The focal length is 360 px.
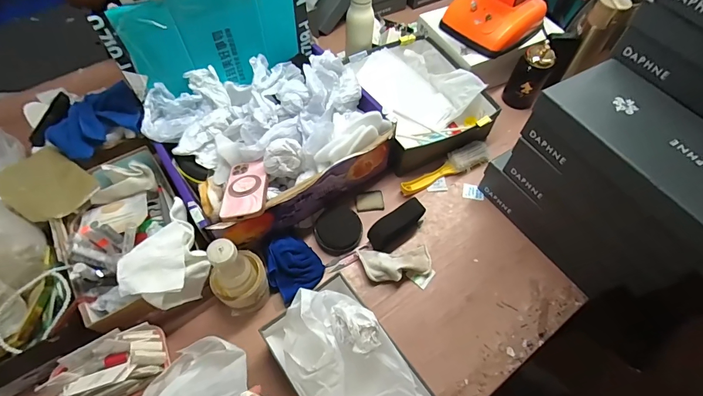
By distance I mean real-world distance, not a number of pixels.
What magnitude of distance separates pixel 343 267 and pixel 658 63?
0.59m

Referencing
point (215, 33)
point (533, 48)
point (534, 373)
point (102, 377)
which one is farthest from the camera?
point (534, 373)

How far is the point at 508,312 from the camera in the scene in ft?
2.16

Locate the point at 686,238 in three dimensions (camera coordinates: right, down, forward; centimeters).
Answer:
(42.8, 5.2, 46.5)

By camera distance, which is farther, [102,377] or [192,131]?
[192,131]

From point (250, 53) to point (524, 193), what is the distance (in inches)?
23.02

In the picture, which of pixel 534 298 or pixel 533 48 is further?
pixel 533 48

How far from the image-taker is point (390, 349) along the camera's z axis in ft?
1.78

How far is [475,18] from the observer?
0.84m

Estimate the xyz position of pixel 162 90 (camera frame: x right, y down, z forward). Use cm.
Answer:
(-34.9, -19.8, 67.4)

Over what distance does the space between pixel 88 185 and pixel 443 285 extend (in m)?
0.68

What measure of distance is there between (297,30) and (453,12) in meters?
0.39

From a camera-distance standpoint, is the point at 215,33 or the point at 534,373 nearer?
the point at 215,33

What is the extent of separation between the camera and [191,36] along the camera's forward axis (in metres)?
0.64

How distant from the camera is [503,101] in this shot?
3.014 ft

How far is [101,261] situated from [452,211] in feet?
2.13

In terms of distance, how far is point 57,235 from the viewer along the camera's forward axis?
2.031 feet

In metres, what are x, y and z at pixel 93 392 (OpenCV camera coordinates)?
(-0.359, 0.270, 0.507)

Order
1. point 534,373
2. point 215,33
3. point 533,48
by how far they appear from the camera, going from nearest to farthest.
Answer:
1. point 215,33
2. point 533,48
3. point 534,373

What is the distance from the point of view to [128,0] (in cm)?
55.3

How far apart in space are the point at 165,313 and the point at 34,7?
238.8cm

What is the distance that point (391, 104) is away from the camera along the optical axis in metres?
0.90

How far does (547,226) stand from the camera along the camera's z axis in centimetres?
67.6
